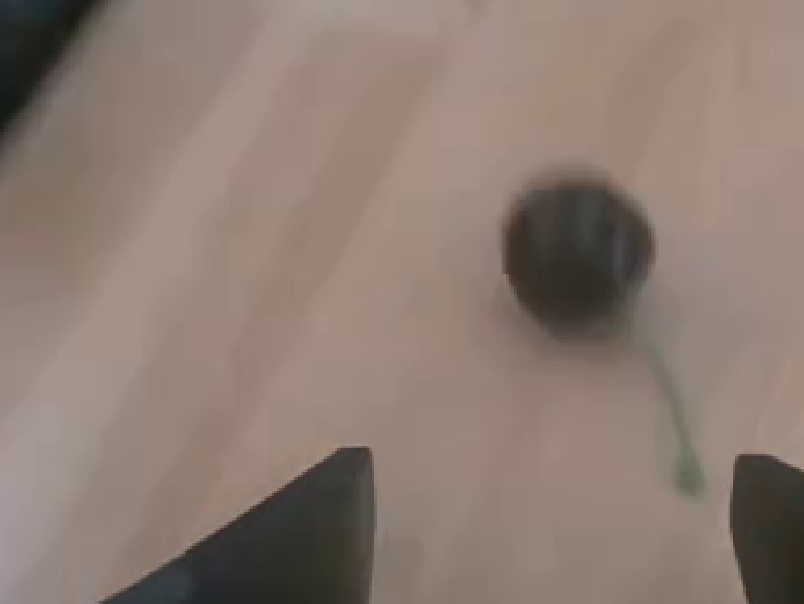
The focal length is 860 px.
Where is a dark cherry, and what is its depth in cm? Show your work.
Pixel: (575, 233)
Opposite edges: (578, 178), (578, 333)
Size in pixels = 333 - 178 = 155 px
Actual size ~ 2.7 cm
Depth = focal length * actual size / size in pixels = 860 * 2.7 / 155 = 15.0 cm
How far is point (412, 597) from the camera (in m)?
0.14
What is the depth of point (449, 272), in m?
0.17
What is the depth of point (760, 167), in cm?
16.7
